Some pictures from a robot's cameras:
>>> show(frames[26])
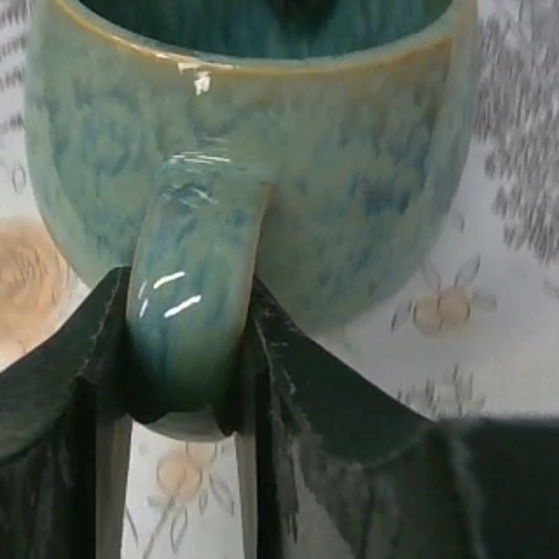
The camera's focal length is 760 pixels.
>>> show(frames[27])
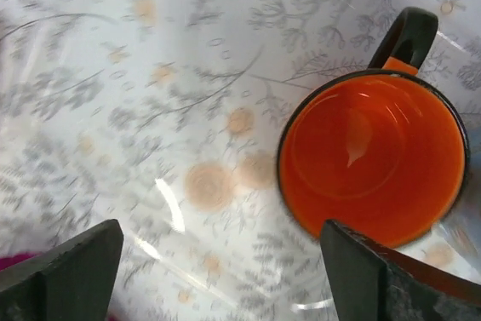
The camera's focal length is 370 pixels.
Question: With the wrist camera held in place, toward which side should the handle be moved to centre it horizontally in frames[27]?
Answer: left

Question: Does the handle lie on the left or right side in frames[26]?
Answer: left

